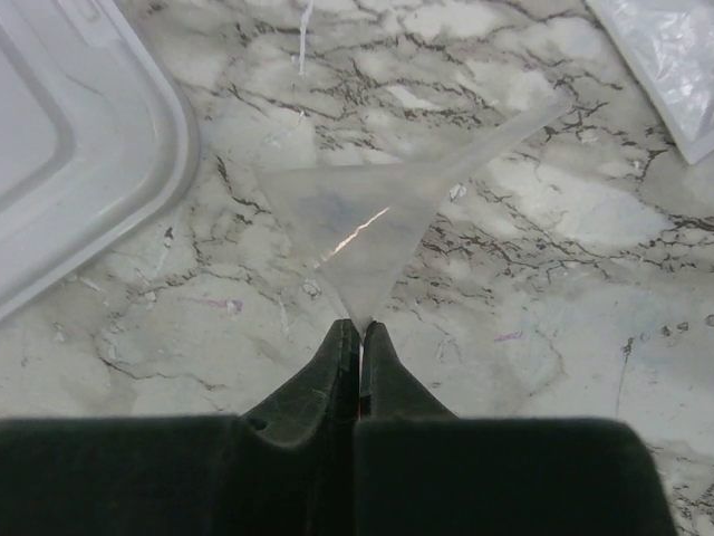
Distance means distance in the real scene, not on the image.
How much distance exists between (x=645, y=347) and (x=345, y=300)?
126mm

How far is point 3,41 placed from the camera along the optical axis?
178 millimetres

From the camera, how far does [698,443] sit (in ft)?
0.648

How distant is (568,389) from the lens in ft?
0.648

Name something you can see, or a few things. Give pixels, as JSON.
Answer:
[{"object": "clear plastic funnel", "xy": [350, 218]}]

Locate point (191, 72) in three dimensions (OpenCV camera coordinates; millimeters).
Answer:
(-63, -75, 189)

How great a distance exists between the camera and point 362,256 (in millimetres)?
195

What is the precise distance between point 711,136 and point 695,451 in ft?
0.430

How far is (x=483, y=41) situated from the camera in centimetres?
18.0

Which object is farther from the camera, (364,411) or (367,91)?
(367,91)

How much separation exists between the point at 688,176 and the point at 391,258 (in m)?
0.121

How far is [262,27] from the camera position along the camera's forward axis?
185 mm

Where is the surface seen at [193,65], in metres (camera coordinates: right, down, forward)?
(-0.062, -0.078, 0.188)

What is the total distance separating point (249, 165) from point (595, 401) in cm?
17.2

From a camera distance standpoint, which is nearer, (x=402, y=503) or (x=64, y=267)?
(x=402, y=503)

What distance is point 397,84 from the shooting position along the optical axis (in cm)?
18.4

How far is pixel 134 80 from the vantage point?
177mm

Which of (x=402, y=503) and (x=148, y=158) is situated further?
(x=148, y=158)
